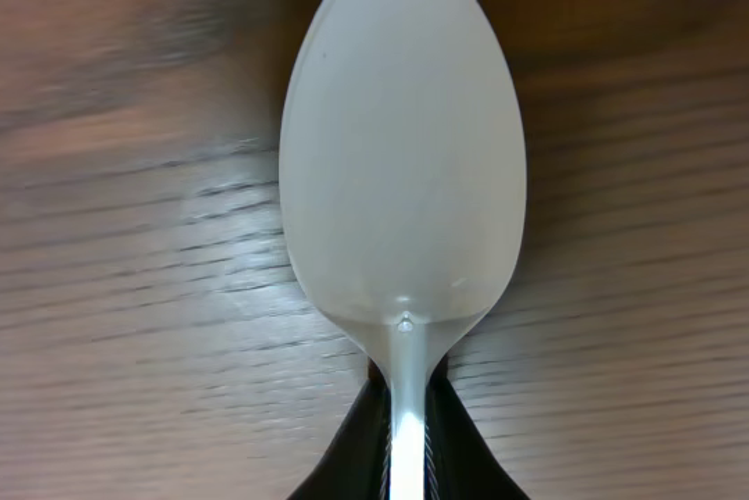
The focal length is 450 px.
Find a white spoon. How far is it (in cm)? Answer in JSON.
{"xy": [404, 153], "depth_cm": 6.3}
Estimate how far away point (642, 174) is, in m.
0.07
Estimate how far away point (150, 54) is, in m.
0.06
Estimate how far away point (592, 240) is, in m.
0.08
